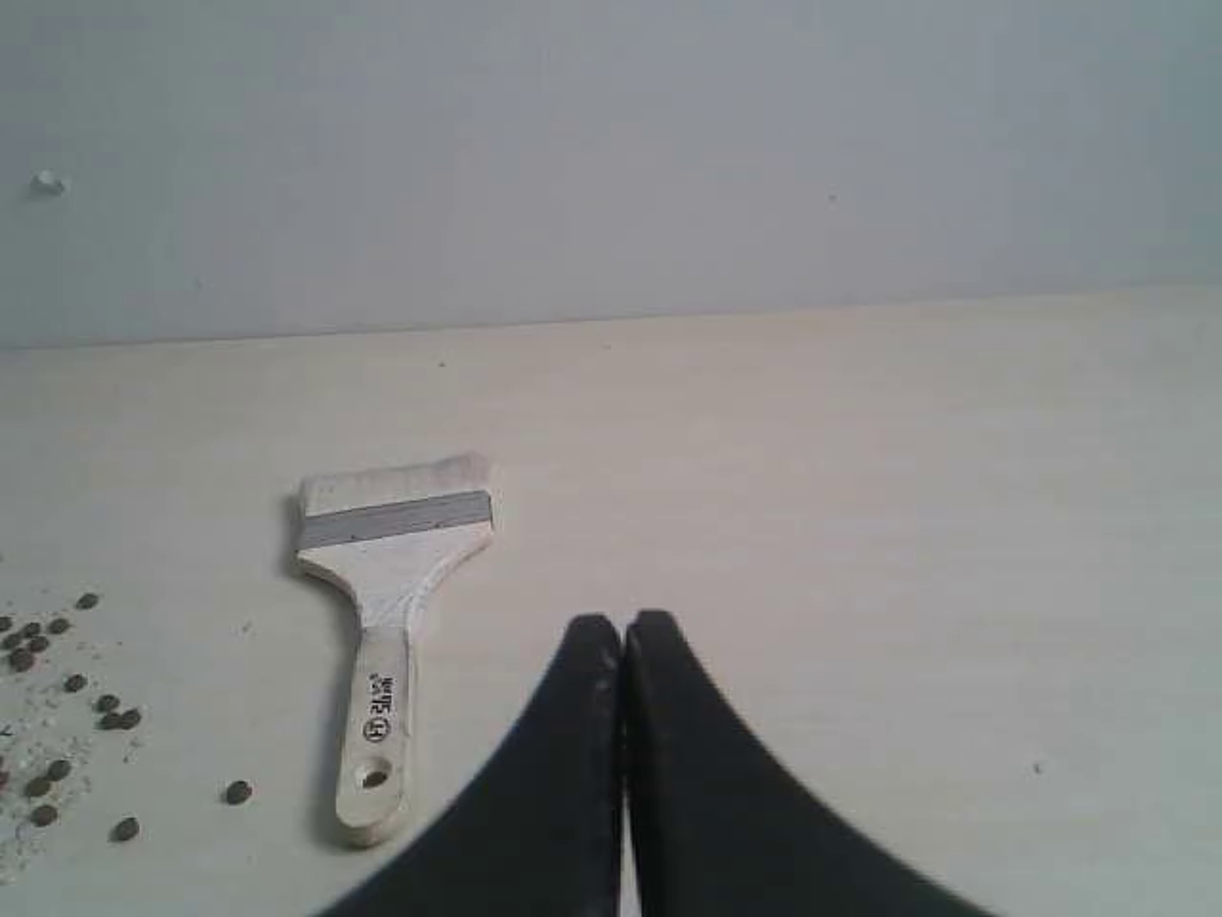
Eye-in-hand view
The brush handle located at (371, 791) is roughly one inch across.
